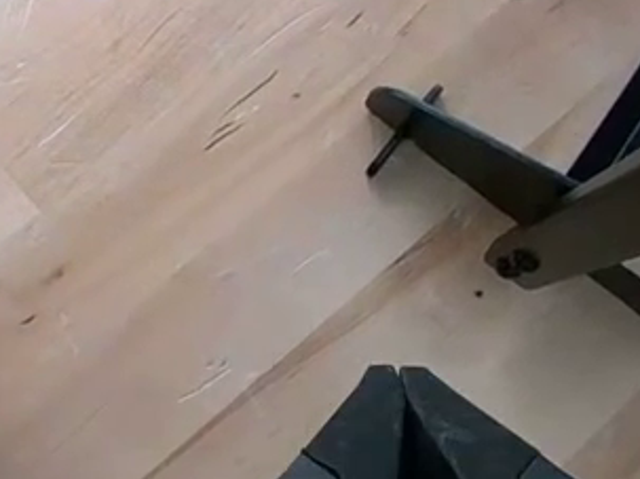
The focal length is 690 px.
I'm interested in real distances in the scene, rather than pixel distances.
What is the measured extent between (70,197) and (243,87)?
0.069m

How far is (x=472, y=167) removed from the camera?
227 millimetres

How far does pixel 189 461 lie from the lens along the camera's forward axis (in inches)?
8.55

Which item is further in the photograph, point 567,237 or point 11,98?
point 11,98

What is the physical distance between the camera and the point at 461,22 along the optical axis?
0.813 feet

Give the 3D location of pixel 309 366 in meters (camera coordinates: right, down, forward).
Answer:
(-0.003, 0.042, 0.224)

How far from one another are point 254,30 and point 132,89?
1.85 inches

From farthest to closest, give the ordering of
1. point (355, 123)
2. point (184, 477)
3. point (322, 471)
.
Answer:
1. point (355, 123)
2. point (184, 477)
3. point (322, 471)

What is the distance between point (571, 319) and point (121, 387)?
152 millimetres

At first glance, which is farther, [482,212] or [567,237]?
[482,212]

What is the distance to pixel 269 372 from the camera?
22.3 cm

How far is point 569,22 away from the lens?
0.249m

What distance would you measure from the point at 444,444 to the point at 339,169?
16.7 cm

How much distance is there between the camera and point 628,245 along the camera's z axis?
14.4cm

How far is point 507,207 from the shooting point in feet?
0.744

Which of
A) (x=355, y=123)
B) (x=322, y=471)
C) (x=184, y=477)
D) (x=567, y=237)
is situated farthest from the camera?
(x=355, y=123)

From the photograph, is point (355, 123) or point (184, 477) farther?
point (355, 123)

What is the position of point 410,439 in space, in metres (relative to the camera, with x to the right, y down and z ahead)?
(0.012, 0.026, 0.086)

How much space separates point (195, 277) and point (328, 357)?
51mm

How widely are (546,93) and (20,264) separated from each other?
18.9 cm

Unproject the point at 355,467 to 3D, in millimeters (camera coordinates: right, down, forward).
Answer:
(4, 24, 69)

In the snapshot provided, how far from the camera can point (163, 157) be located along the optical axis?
23.5 centimetres

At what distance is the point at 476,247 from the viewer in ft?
0.764
